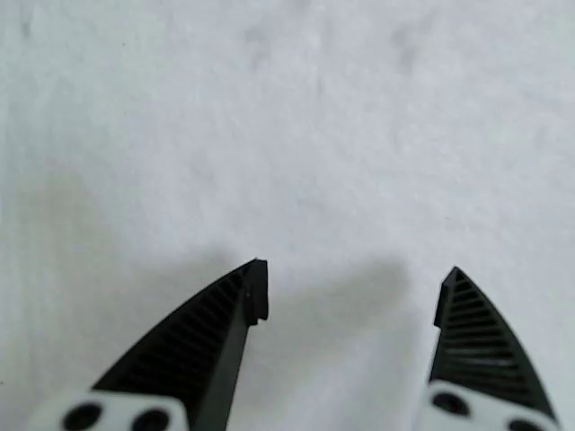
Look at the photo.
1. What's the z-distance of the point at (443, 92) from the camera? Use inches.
6 in.
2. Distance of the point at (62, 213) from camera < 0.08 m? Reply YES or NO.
NO.
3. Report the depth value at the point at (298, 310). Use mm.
142 mm.
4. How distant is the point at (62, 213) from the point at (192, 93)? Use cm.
7 cm.
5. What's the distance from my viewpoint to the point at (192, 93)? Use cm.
16 cm.
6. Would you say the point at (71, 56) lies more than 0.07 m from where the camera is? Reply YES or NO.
YES.
